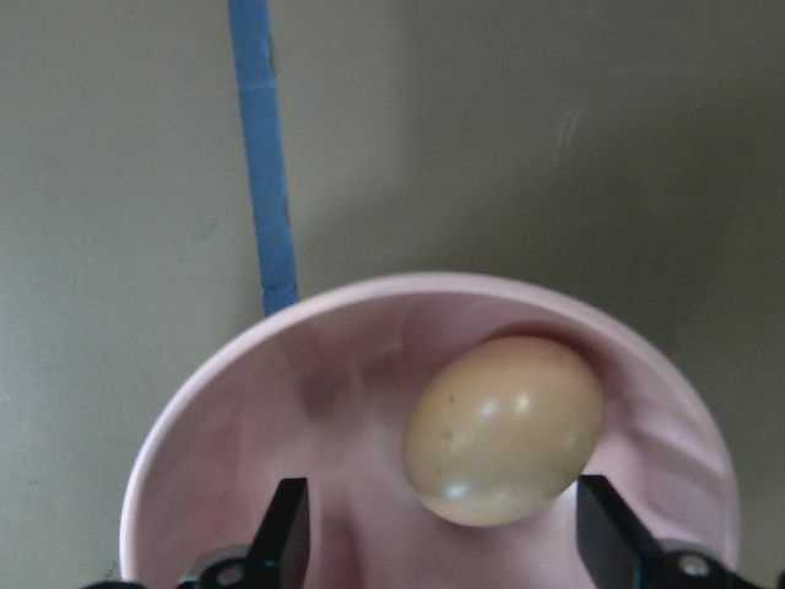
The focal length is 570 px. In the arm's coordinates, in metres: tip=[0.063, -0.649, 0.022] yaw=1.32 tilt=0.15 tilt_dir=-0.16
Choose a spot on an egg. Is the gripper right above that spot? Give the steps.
Egg: at (503, 432)
Going straight down, the gripper lands at: (439, 500)
Offset right in the image ≈ 0.014 m
Offset up in the image ≈ 0.029 m
Image right, in the arm's axes = (cos(yaw), sin(yaw)) = (cos(1.32), sin(1.32)) = (0.248, 0.969)
Image up, in the arm's axes = (-sin(yaw), cos(yaw)) = (-0.969, 0.248)
Move = offset right × image right + offset up × image up = 0.014 × (0.248, 0.969) + 0.029 × (-0.969, 0.248) = (-0.025, 0.021) m
New position = tip + move = (0.063, -0.649) + (-0.025, 0.021) = (0.038, -0.628) m
Distance to move = √((-0.025)² + 0.021²) = 0.033 m
Lined up (within 0.02 m)? 0.033 ≥ 0.02, so no
